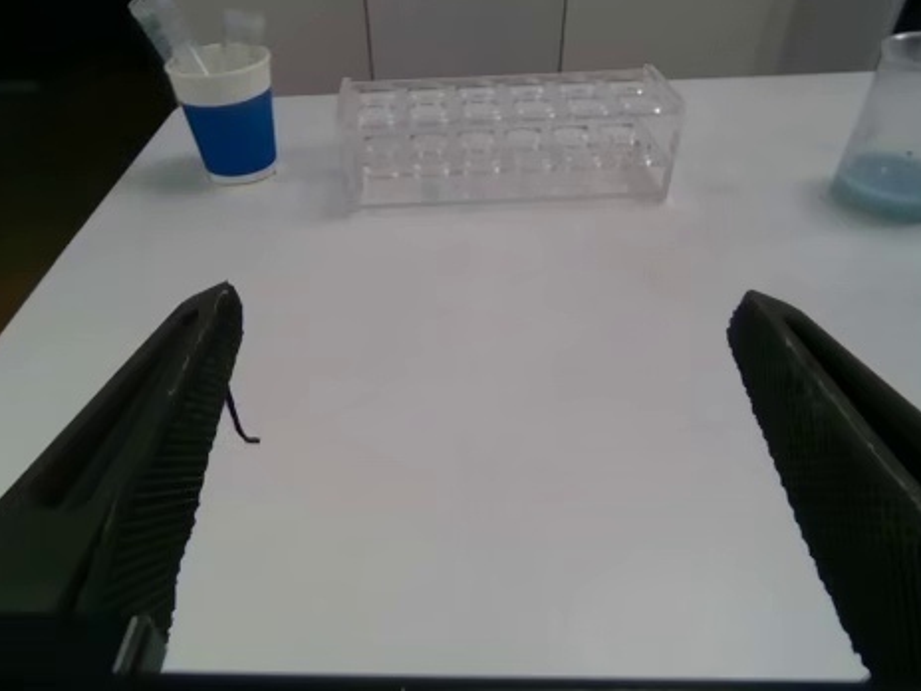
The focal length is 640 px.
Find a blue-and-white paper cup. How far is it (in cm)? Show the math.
Position in the image: (227, 98)
Endpoints: (219, 72), (238, 184)
Span in the image = √((238 - 219)² + (184 - 72)²) = 114 px
Physical span ≈ 8.7 cm
Distance = focal length × physical span / span in the image = 640 × 8.7 / 114 = 48.8 cm
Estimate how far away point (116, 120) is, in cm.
260.4
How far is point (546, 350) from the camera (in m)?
0.357
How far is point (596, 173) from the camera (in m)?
0.469
